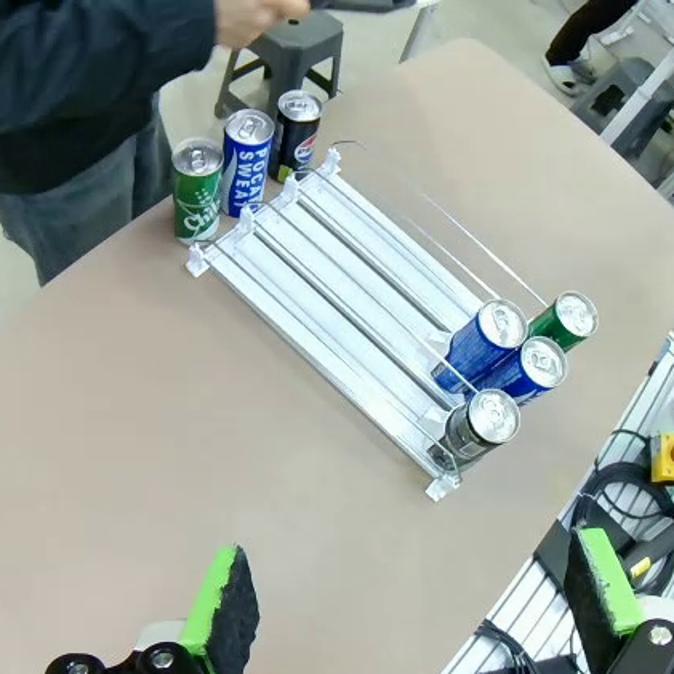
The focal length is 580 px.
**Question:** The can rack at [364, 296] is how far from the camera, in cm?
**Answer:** 66.3cm.

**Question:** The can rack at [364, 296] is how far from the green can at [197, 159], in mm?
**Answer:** 245mm.

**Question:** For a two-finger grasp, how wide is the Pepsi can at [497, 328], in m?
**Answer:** 0.049m.

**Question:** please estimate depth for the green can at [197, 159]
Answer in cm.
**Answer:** 52.6cm.

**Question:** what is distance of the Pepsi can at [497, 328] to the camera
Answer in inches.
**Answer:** 21.1in.

